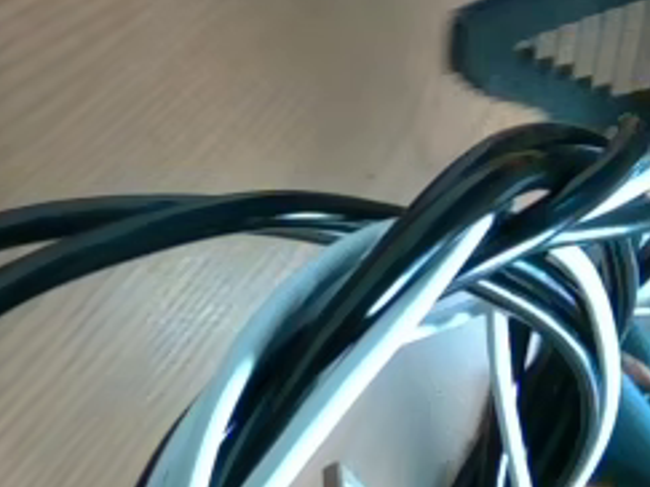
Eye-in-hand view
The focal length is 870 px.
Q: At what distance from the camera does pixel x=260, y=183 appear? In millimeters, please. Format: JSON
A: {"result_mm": 358}
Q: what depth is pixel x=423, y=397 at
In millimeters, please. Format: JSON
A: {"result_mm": 514}
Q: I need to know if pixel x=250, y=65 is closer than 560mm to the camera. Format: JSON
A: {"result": true}
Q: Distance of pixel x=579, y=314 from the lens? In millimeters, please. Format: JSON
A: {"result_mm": 121}
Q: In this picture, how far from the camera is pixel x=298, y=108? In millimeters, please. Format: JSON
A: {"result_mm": 398}
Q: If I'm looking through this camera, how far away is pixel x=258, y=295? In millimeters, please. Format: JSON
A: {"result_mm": 345}
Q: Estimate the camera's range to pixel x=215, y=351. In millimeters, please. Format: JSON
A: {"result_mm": 311}
